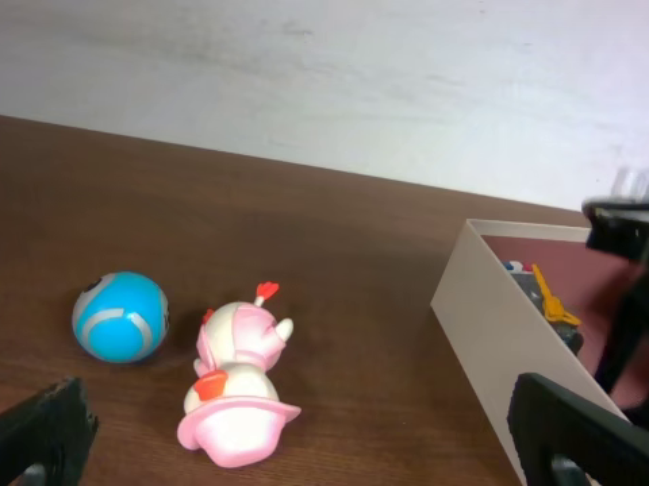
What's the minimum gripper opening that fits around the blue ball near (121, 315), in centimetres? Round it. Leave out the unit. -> 6
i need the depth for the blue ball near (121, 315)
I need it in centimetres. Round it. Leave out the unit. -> 26
